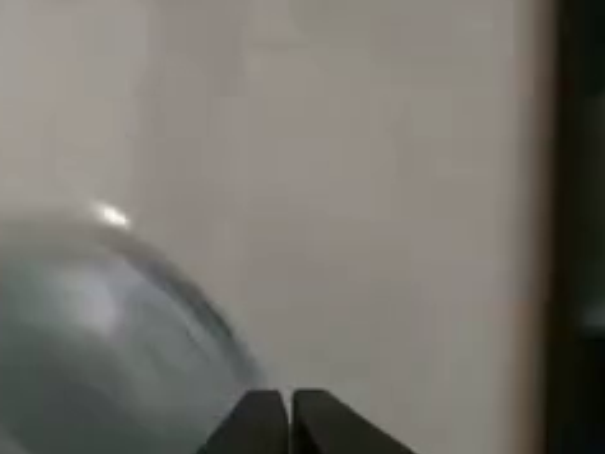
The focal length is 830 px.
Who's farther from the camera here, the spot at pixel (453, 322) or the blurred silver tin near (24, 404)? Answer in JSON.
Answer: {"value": "spot at pixel (453, 322)"}
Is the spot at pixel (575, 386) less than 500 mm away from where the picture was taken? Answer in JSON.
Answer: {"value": true}
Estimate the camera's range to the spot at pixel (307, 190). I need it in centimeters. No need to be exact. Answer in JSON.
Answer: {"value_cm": 22}
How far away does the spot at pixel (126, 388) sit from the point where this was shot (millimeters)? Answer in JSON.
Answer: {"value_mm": 195}
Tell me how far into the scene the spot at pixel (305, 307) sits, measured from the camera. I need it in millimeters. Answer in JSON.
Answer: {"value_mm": 212}
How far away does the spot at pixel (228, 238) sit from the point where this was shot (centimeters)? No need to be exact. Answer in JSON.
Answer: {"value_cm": 21}
